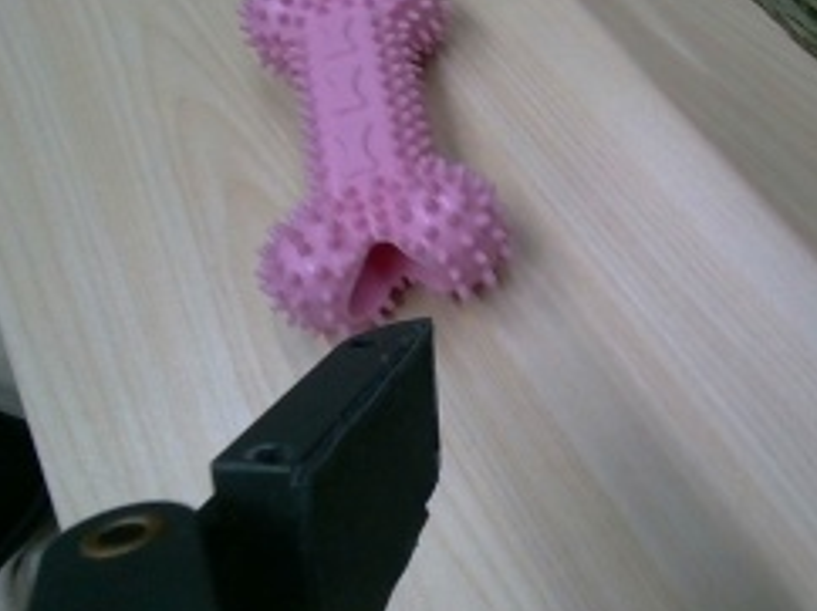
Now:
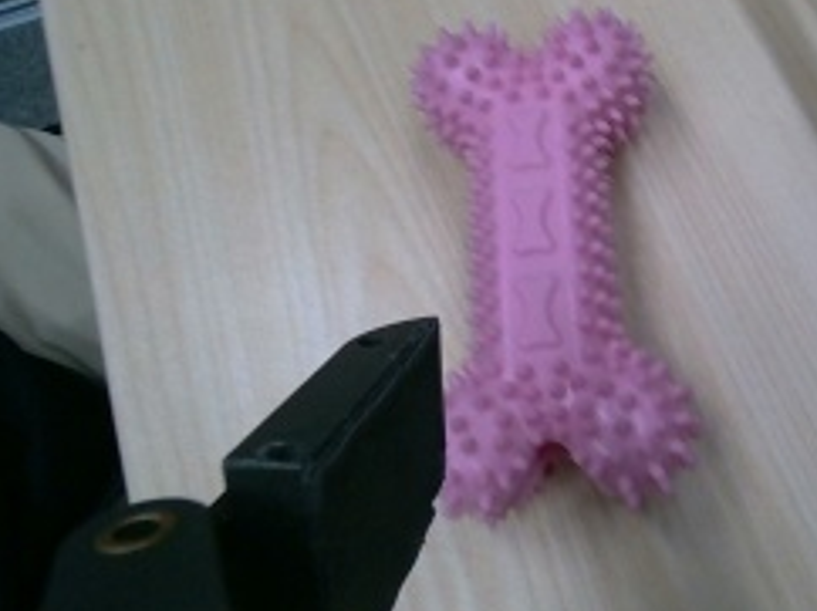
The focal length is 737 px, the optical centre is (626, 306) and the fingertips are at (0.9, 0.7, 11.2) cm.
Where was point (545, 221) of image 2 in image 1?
[356, 87]
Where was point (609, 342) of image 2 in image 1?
[418, 160]
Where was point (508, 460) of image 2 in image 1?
[339, 256]
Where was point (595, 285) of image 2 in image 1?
[405, 125]
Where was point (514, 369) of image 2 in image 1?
[340, 192]
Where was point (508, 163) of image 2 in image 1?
[322, 55]
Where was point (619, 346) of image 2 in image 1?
[427, 160]
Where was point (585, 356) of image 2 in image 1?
[398, 170]
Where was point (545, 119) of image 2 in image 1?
[350, 20]
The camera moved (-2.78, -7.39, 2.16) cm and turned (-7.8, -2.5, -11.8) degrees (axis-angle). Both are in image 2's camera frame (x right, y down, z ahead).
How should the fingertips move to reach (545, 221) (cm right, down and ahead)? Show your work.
In image 1: (356, 87)
Lens distortion: small
Corrected for the turn = (356, 87) rotated by (7.8, 2.5, 11.8) degrees = (440, -74)
Disparity in y = -74 - 221 = -295 px
Pixels from centre = -74 - 306 = -380 px
Depth = (focal length × move down - pixels from centre × move ahead) / disparity = (737 × (-7.39) - (-380) × 2.16) / (-295) = (-5446.43 - (-820.8)) / (-295) = -4625.63 / (-295) = 15.7 cm
Right of the camera = (x - centre x) × depth / focal length = (545 - 626) × 15.7 / 737 = -1.7 cm
Down from the camera = (y - centre y) × depth / focal length = (221 - 306) × 15.7 / 737 = -1.8 cm
Offset = (right, down, depth) - fingertips = (-1.7, -1.8, 15.7) - (0.9, 0.7, 11.2) = (-2.6, -2.5, 4.5) cm
Is that point where the fingertips would close? no
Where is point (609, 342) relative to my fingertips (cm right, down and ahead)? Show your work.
In image 1: (418, 160)
Lens distortion: small
Corrected for the turn = (418, 160) rotated by (7.8, 2.5, 11.8) degrees = (490, 17)
Disparity in y = 17 - 342 = -325 px
Pixels from centre = 17 - 306 = -289 px
Depth = (focal length × move down - pixels from centre × move ahead) / disparity = (737 × (-7.39) - (-289) × 2.16) / (-325) = (-5446.43 - (-624.24)) / (-325) = -4822.19 / (-325) = 14.8 cm
Right of the camera = (x - centre x) × depth / focal length = (609 - 626) × 14.8 / 737 = -0.3 cm
Down from the camera = (y - centre y) × depth / focal length = (342 - 306) × 14.8 / 737 = 0.7 cm
Offset = (right, down, depth) - fingertips = (-0.3, 0.7, 14.8) - (0.9, 0.7, 11.2) = (-1.2, 0.0, 3.6) cm
Is that point where the fingertips would close? no
